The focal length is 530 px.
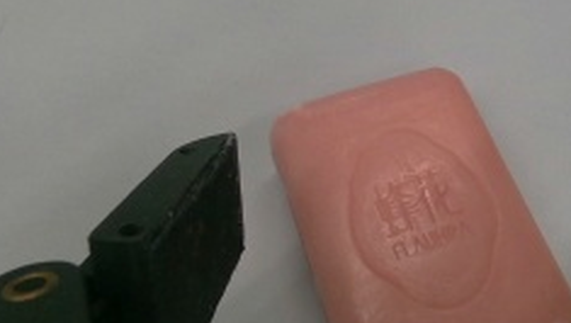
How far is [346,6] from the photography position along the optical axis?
0.581 feet

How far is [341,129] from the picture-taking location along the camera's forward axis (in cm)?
12.7

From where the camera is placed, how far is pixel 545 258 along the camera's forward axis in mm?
109

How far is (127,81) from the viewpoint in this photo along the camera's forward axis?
17.1 cm

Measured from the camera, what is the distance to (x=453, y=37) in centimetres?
16.8

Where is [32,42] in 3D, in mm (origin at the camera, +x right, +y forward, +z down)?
(-80, 180, -38)

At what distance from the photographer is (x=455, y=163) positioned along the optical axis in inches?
4.72

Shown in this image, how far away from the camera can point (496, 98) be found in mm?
157

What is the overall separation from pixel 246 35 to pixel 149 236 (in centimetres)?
11.7

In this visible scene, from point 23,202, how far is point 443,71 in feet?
0.393

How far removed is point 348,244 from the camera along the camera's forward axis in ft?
0.380

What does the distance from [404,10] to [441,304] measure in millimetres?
105

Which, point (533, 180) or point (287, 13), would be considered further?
point (287, 13)

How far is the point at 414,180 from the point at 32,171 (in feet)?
0.356

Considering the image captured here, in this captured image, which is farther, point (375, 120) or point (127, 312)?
point (375, 120)

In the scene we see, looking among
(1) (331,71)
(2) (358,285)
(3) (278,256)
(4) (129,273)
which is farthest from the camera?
(1) (331,71)

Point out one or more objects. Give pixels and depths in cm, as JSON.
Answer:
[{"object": "pink soap bar", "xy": [428, 246], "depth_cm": 11.3}]

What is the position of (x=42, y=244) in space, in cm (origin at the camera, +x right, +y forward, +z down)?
(-6.3, 15.2, 2.2)
